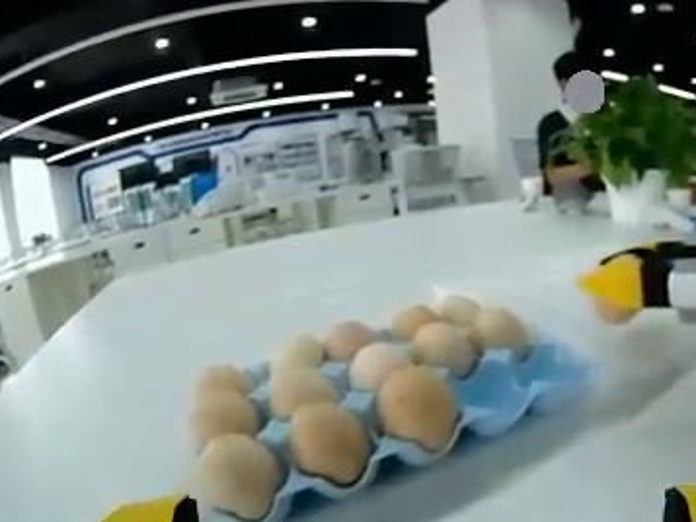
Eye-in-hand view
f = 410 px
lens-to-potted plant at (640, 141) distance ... 65 cm
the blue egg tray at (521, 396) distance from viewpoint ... 21 cm
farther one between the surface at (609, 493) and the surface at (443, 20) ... the surface at (443, 20)
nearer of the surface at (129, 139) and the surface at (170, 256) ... the surface at (170, 256)
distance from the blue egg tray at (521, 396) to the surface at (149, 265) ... 281 cm
